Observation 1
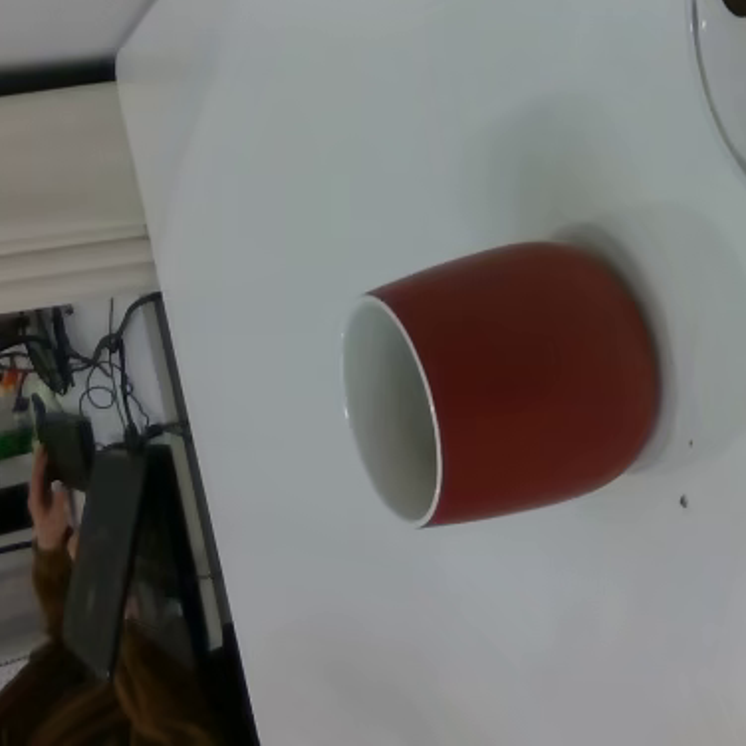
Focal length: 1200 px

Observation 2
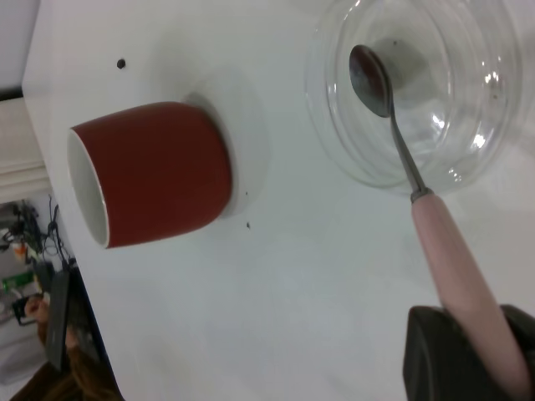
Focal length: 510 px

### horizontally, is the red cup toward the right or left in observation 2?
left

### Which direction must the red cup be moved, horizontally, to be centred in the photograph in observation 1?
left

